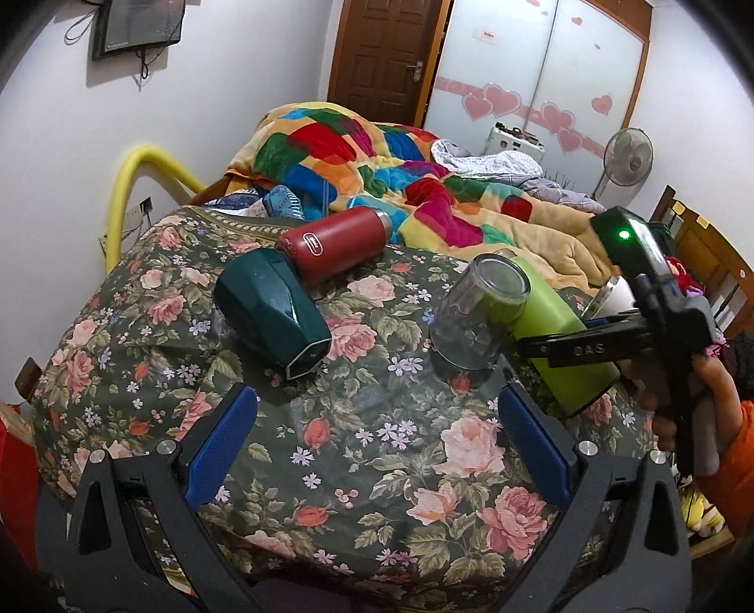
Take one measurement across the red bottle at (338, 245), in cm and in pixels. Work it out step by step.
Actual size: about 5.7 cm
Opposite edges: (324, 217), (350, 268)
Apparent size = sqrt((350 - 324)^2 + (268 - 217)^2) = 57 px
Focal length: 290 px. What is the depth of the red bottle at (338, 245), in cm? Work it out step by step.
Depth = focal length * actual size / apparent size = 290 * 5.7 / 57 = 29.0 cm
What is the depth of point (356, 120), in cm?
76.8
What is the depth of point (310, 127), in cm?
63.0
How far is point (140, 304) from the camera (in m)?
0.271
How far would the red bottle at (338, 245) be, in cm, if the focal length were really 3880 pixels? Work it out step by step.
Depth = focal length * actual size / apparent size = 3880 * 5.7 / 57 = 388.0 cm
